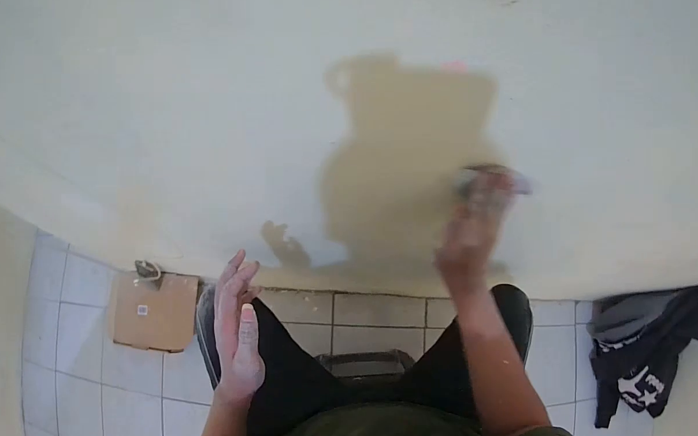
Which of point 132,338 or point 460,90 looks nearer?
point 460,90

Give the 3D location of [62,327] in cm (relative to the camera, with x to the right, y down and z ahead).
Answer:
(-114.4, 37.8, 101.3)

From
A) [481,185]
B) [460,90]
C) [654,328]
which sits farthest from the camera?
[654,328]

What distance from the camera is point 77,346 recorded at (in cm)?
98.5

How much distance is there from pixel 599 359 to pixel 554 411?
26.5 cm

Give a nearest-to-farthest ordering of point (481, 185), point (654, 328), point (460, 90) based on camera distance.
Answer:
point (460, 90) < point (481, 185) < point (654, 328)

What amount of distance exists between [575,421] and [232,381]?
1.237m

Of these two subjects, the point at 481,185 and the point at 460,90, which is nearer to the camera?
the point at 460,90

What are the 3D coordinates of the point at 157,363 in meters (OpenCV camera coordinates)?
(-0.652, 0.463, 0.994)

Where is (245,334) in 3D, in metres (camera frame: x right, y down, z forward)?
(-0.113, 0.123, 0.358)

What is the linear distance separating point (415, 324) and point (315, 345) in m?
0.332

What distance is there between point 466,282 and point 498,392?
15.2 centimetres

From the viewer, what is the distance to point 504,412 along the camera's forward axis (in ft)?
1.198

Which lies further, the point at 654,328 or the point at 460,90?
the point at 654,328

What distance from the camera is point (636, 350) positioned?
83.1 cm

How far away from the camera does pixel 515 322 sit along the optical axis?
0.673 meters

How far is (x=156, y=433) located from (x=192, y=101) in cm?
167.1

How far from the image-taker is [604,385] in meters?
0.903

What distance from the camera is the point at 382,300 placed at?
1.106 metres

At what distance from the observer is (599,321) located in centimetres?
100.1

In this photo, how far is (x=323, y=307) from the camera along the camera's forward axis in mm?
1117

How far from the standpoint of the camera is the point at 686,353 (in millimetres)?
764

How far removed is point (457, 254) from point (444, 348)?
12.11 inches
